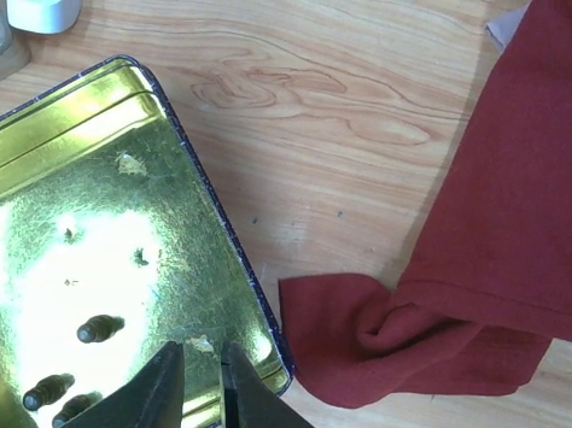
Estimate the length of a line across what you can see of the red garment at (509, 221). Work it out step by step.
Physical size ≈ 17.2 cm
Edge pixels: (509, 45), (509, 392)
Apparent size = 392 − 45 = 347 px
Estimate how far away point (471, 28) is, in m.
0.27
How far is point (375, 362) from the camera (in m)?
0.24
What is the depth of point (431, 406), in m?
0.28
